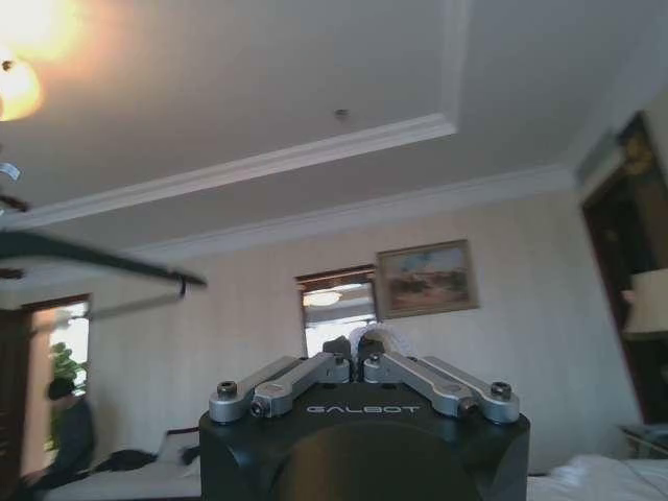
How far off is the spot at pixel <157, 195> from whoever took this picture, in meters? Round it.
3.3
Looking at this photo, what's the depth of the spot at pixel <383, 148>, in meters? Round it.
2.9
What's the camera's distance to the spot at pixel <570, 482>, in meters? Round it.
1.4
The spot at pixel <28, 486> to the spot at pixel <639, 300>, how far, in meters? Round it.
4.3
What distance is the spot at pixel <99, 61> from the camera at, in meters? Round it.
2.0
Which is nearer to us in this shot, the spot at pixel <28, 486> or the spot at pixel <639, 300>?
spot at pixel <639, 300>
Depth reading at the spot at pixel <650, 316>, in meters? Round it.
2.0
